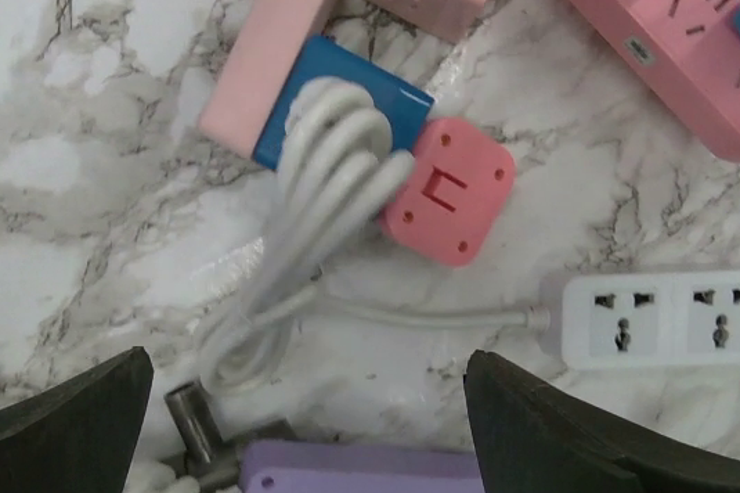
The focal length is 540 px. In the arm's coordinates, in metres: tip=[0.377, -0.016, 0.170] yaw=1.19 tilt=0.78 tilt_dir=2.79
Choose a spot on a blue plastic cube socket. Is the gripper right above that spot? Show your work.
Blue plastic cube socket: at (399, 100)
Where the gripper would land: (328, 305)
Error right in the image ≈ 0.032 m
Error up in the image ≈ 0.093 m
Image right, in the arm's axes = (cos(yaw), sin(yaw)) = (cos(1.19), sin(1.19)) = (0.372, 0.928)
Image up, in the arm's axes = (-sin(yaw), cos(yaw)) = (-0.928, 0.372)
Move = error right * image right + error up * image up = 0.032 * (0.372, 0.928) + 0.093 * (-0.928, 0.372) = (-0.074, 0.064) m
Target = tip + move = (0.377, -0.016) + (-0.074, 0.064) = (0.303, 0.048) m
Distance to move = sqrt((-0.074)^2 + 0.064^2) = 0.098 m
Lined up (within 0.02 m)? 0.098 >= 0.02, so no
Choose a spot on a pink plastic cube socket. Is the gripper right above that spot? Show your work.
Pink plastic cube socket: at (441, 215)
Where the gripper would land: (328, 305)
Error right in the image ≈ 0.056 m
Error up in the image ≈ 0.048 m
Image right, in the arm's axes = (cos(yaw), sin(yaw)) = (cos(1.19), sin(1.19)) = (0.372, 0.928)
Image up, in the arm's axes = (-sin(yaw), cos(yaw)) = (-0.928, 0.372)
Move = error right * image right + error up * image up = 0.056 * (0.372, 0.928) + 0.048 * (-0.928, 0.372) = (-0.024, 0.070) m
Target = tip + move = (0.377, -0.016) + (-0.024, 0.070) = (0.353, 0.054) m
Distance to move = sqrt((-0.024)^2 + 0.070^2) = 0.074 m
Lined up (within 0.02 m)? 0.074 >= 0.02, so no
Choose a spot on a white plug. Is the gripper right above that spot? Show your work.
White plug: at (699, 317)
Where the gripper would land: (328, 305)
Error right in the image ≈ 0.186 m
Error up in the image ≈ -0.003 m
Image right, in the arm's axes = (cos(yaw), sin(yaw)) = (cos(1.19), sin(1.19)) = (0.372, 0.928)
Image up, in the arm's axes = (-sin(yaw), cos(yaw)) = (-0.928, 0.372)
Move = error right * image right + error up * image up = 0.186 * (0.372, 0.928) + (-0.003) * (-0.928, 0.372) = (0.072, 0.171) m
Target = tip + move = (0.377, -0.016) + (0.072, 0.171) = (0.449, 0.155) m
Distance to move = sqrt(0.072^2 + 0.171^2) = 0.186 m
Lined up (within 0.02 m)? 0.186 >= 0.02, so no
